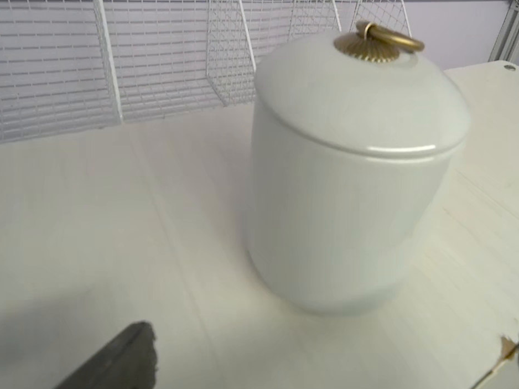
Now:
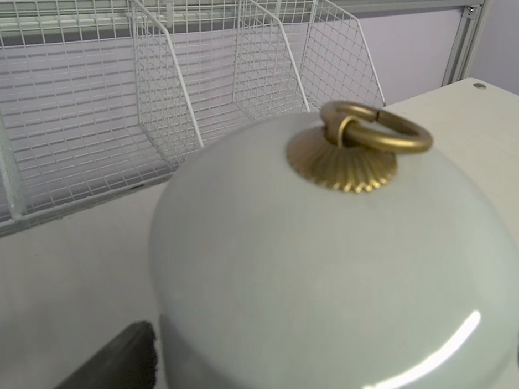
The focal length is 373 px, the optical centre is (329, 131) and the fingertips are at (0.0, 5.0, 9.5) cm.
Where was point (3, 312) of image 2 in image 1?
[134, 164]
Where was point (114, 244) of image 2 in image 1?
[201, 135]
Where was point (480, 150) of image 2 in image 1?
[496, 116]
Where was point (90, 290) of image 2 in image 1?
[187, 160]
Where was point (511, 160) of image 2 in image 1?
out of view
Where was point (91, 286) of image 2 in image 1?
[188, 159]
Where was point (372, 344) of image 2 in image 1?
[374, 128]
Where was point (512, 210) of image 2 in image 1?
[514, 161]
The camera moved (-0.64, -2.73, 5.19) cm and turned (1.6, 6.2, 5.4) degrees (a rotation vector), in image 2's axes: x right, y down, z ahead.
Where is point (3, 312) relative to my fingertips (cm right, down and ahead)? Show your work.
In image 1: (134, 164)
Lens distortion: small
Without the rotation = (134, 164) rotated by (-1.6, -6.2, -5.4) degrees = (83, 199)
Disparity in y = 199 - 312 = -113 px
Pixels from centre = 199 - 131 = 68 px
Depth = (focal length · move down - pixels from centre · move ahead) / disparity = (373 · (-2.73) - 68 · 5.19) / (-113) = (-1018.29 - 352.92) / (-113) = -1371.21 / (-113) = 12.1 cm
Right of the camera ≈ -10.6 cm
Down from the camera ≈ 5.5 cm
From the fingertips = (right, down, depth) - fingertips = (-10.6, 5.5, 12.1) - (0.0, 5.0, 9.5) = (-10.6, 0.5, 2.6) cm
Would closing now pinch that exact spot? no
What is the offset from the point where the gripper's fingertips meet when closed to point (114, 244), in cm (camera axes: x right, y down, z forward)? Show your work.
In image 1: (201, 135)
Lens distortion: small, but non-square pixels can throw off triangulation
Estimated depth ≈ 15.8 cm
Right of the camera ≈ -9.1 cm
Down from the camera ≈ 4.5 cm
From the fingertips = (right, down, depth) - fingertips = (-9.1, 4.5, 15.8) - (0.0, 5.0, 9.5) = (-9.1, -0.5, 6.3) cm
Would closing now pinch that exact spot? no
